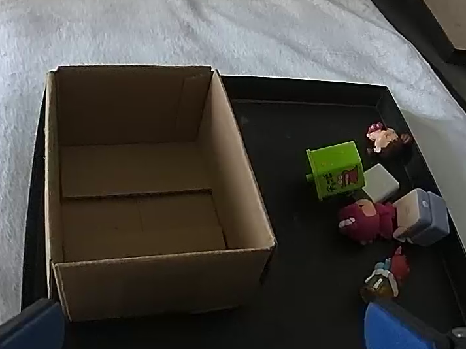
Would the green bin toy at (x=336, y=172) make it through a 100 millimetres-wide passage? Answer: Yes
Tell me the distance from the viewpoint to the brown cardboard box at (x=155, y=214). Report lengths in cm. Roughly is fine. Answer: Roughly 41 centimetres
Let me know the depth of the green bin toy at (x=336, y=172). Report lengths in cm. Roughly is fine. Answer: Roughly 42 centimetres
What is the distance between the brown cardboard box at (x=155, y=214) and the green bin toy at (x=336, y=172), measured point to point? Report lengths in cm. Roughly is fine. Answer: Roughly 16 centimetres
